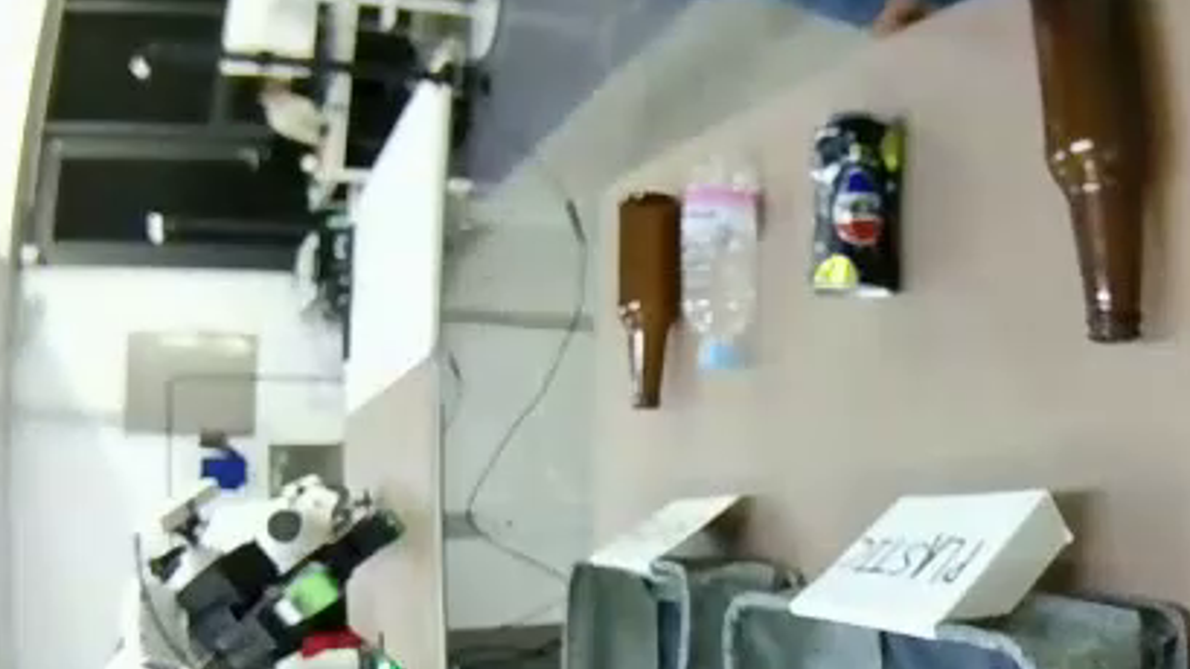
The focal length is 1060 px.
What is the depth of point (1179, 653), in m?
0.451
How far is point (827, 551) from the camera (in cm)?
73.6
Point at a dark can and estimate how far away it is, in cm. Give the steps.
Location: (856, 149)
Edge pixels: (816, 205), (900, 205)
Size in pixels = 900 - 816 = 84 px
True size ≈ 5.3 cm
Depth = focal length × true size / size in pixels = 1060 × 5.3 / 84 = 66.9 cm
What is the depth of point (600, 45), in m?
3.273
